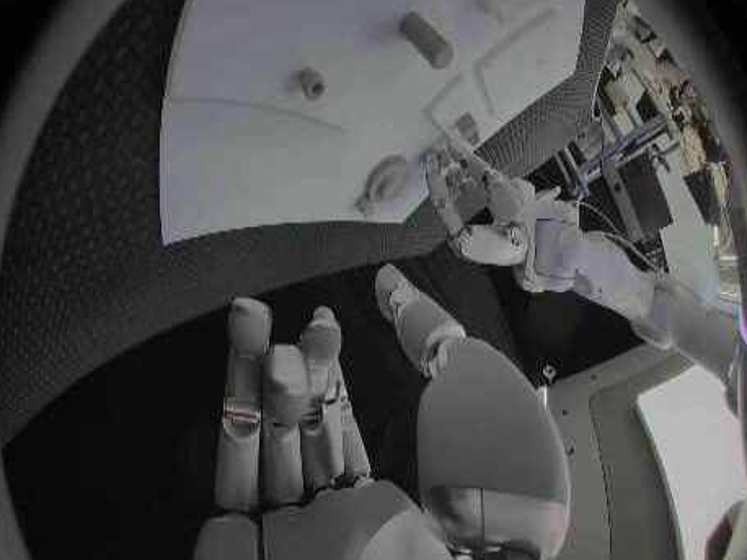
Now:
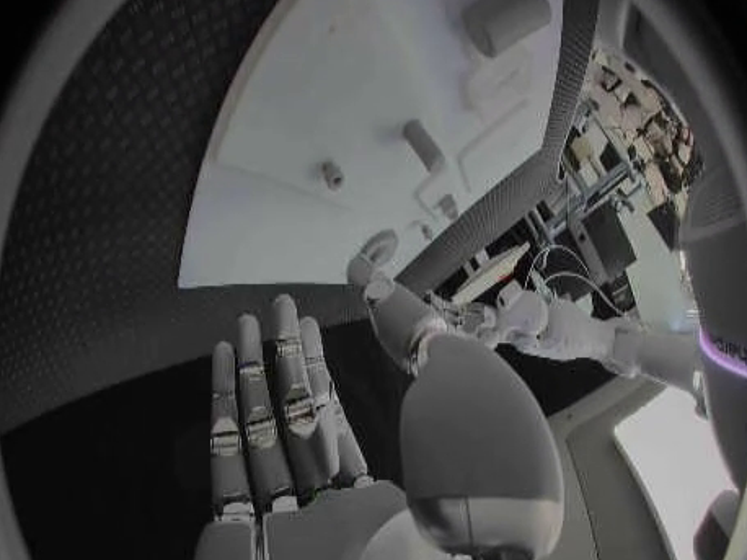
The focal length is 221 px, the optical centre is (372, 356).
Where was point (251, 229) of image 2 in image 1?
[230, 165]
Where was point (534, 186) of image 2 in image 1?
[566, 119]
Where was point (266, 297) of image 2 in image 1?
[264, 241]
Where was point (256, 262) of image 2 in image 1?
[243, 201]
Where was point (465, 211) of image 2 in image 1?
[489, 138]
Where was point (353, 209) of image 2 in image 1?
[350, 129]
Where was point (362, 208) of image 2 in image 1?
[362, 127]
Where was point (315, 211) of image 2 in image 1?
[303, 134]
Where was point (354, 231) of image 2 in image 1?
[356, 156]
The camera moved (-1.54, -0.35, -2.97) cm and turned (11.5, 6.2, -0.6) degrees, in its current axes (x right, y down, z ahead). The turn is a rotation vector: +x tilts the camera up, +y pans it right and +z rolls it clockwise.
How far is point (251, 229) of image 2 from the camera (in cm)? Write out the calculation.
Same point in image 1: (230, 165)
Lens distortion: too large to triangulate
Depth ~ 15.3 cm
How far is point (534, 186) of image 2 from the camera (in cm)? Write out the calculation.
Same point in image 1: (566, 119)
Lens distortion: too large to triangulate
Depth ~ 40.3 cm
